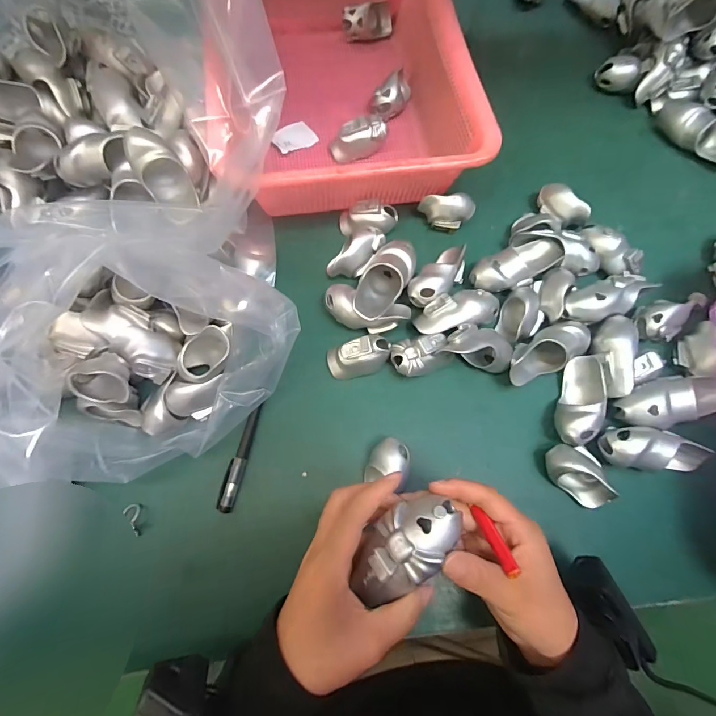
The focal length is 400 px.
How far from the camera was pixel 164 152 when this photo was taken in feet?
1.116

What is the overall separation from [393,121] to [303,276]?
22.9 cm

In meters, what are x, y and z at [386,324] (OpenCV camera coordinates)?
(0.026, -0.031, 0.368)

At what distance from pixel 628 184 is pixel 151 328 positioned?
0.536m

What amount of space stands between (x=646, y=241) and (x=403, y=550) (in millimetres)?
433

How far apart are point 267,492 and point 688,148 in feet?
1.936

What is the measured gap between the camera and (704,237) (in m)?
0.428

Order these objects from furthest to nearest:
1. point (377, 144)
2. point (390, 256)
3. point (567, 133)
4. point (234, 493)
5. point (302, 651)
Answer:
point (567, 133) → point (377, 144) → point (390, 256) → point (234, 493) → point (302, 651)

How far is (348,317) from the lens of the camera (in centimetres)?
36.2

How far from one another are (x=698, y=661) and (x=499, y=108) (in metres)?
1.466

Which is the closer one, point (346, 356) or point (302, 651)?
point (302, 651)

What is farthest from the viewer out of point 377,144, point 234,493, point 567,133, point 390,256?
point 567,133

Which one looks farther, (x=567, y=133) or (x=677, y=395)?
(x=567, y=133)

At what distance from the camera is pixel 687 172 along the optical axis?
1.484 ft

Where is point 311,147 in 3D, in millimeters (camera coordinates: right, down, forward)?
(-53, -242, 455)

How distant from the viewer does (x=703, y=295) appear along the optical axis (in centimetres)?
39.9

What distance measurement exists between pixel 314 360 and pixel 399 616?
0.217m

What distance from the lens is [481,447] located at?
35.7 centimetres

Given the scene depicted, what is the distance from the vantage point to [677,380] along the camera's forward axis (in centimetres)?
35.0

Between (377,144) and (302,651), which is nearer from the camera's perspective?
(302,651)

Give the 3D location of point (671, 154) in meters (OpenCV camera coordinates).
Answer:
(0.364, -0.237, 0.459)

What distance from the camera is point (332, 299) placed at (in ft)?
1.193

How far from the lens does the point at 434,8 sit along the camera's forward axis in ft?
1.360
